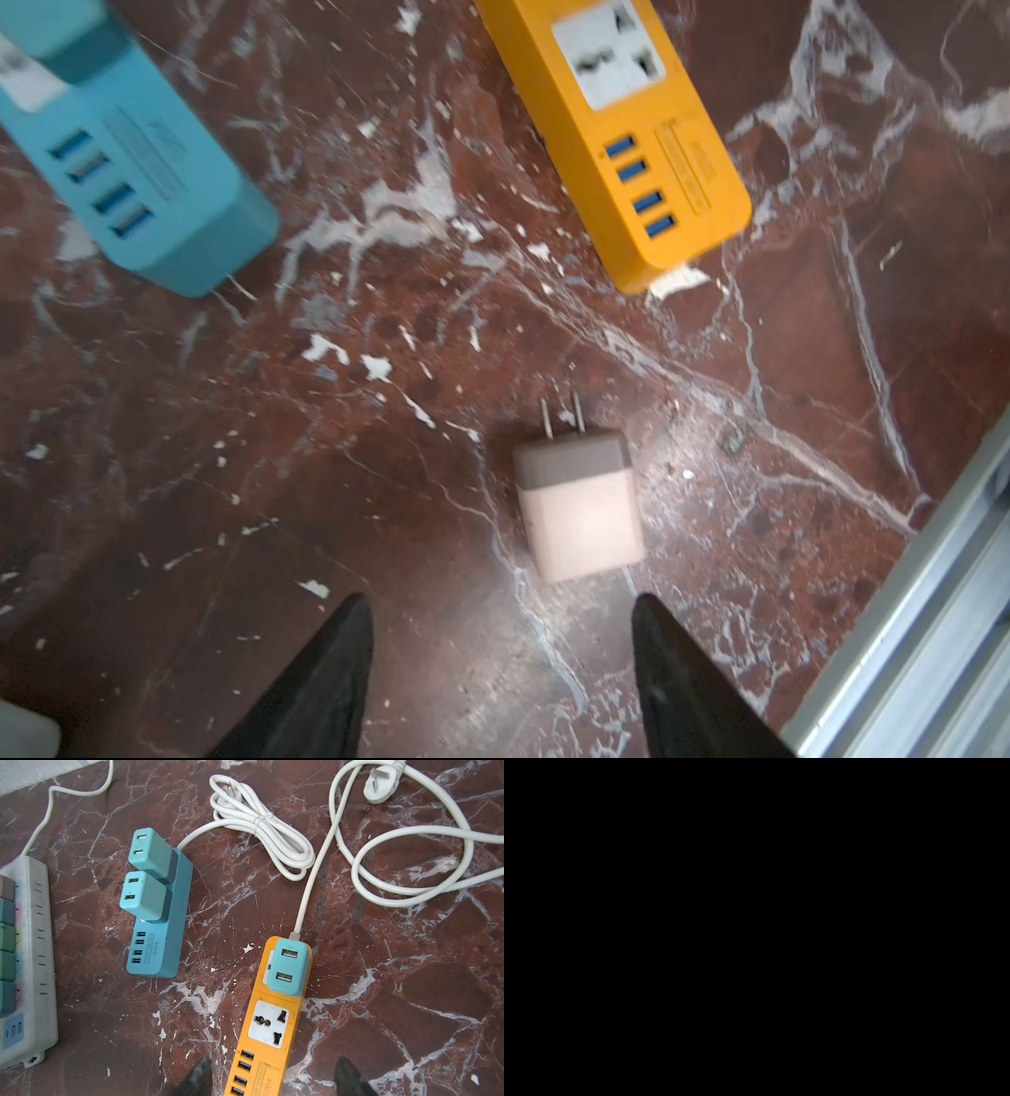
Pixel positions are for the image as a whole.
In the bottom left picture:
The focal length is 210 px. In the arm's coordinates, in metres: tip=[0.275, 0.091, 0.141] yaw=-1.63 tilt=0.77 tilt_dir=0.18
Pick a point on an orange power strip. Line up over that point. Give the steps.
Orange power strip: at (267, 1034)
Spot straight below the gripper: (301, 1036)
Error right in the image ≈ -0.029 m
Error up in the image ≈ 0.003 m
Image right, in the arm's axes = (cos(yaw), sin(yaw)) = (cos(-1.63), sin(-1.63)) = (-0.059, -0.998)
Image up, in the arm's axes = (-sin(yaw), cos(yaw)) = (0.998, -0.059)
Move = error right × image right + error up × image up = -0.029 × (-0.059, -0.998) + 0.003 × (0.998, -0.059) = (0.005, 0.029) m
Goal = tip + move = (0.275, 0.091) + (0.005, 0.029) = (0.280, 0.120) m
Distance to move = √(0.005² + 0.029²) = 0.029 m
Already lined up (within 0.02 m)? 0.029 ≥ 0.02, so no
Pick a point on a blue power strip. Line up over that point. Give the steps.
Blue power strip: at (165, 946)
Spot straight below the gripper: (301, 1036)
Error right in the image ≈ -0.156 m
Error up in the image ≈ 0.093 m
Image right, in the arm's axes = (cos(yaw), sin(yaw)) = (cos(-1.63), sin(-1.63)) = (-0.059, -0.998)
Image up, in the arm's axes = (-sin(yaw), cos(yaw)) = (0.998, -0.059)
Move = error right × image right + error up × image up = -0.156 × (-0.059, -0.998) + 0.093 × (0.998, -0.059) = (0.102, 0.150) m
Goal = tip + move = (0.275, 0.091) + (0.102, 0.150) = (0.377, 0.241) m
Distance to move = √(0.102² + 0.150²) = 0.181 m
Already lined up (within 0.02 m)? 0.181 ≥ 0.02, so no
